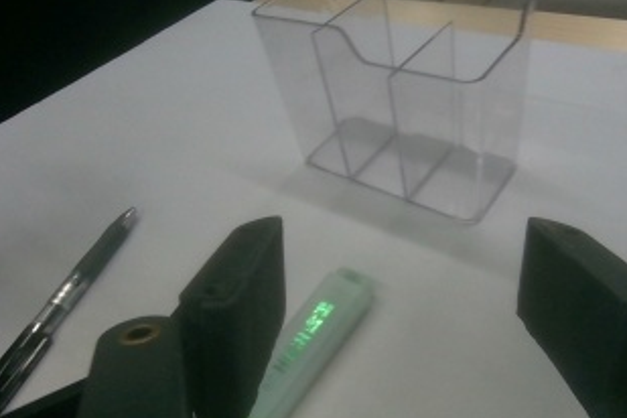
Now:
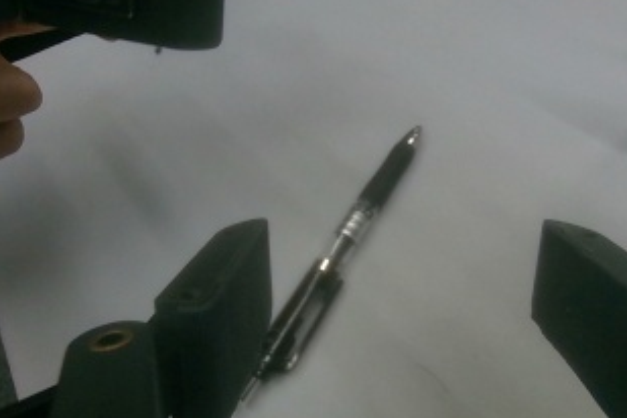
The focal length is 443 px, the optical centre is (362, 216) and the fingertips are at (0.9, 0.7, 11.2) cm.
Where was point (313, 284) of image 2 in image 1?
[23, 345]
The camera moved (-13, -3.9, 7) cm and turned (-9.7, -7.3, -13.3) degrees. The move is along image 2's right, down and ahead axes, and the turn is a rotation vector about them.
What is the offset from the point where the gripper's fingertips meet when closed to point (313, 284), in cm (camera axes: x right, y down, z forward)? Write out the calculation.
Match in image 1: (23, 345)
Lens distortion: small
With the camera's turn undone = (23, 345) rotated by (9.7, 7.3, 13.3) degrees = (100, 194)
Shift in x = 100 - 313 = -213 px
Pixels from centre = 100 - 362 = -262 px
Depth = (focal length · move right - pixels from centre · move ahead) / shift = (443 · (-13) - (-262) · 7) / (-213) = (-5759 - (-1834)) / (-213) = -3925 / (-213) = 18.4 cm
Right of the camera = (x - centre x) · depth / focal length = (313 - 362) · 18.4 / 443 = -2.0 cm
Down from the camera = (y - centre y) · depth / focal length = (284 - 216) · 18.4 / 443 = 2.8 cm
From the fingertips = (right, down, depth) - fingertips = (-2.0, 2.8, 18.4) - (0.9, 0.7, 11.2) = (-2.9, 2.1, 7.2) cm
Between the fingers? no
